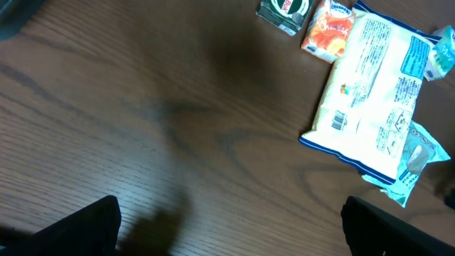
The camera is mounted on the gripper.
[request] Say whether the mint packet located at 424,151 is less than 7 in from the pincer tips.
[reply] no
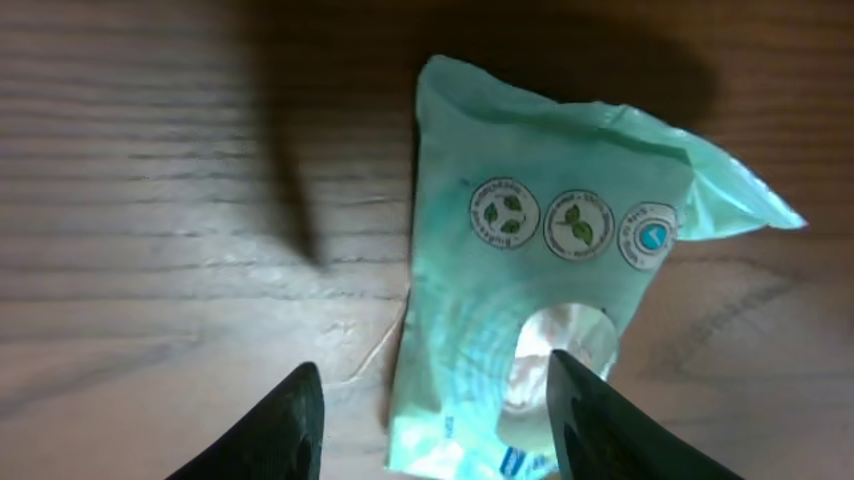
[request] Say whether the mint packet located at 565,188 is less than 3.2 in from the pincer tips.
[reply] yes
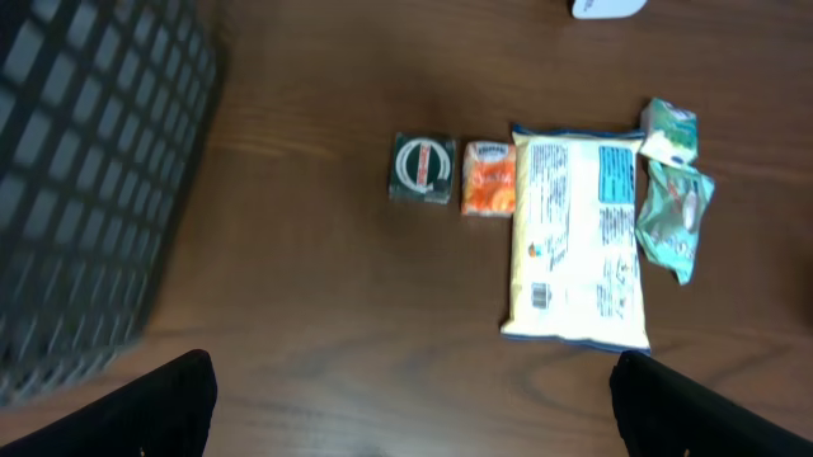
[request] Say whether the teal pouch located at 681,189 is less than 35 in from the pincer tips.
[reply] yes
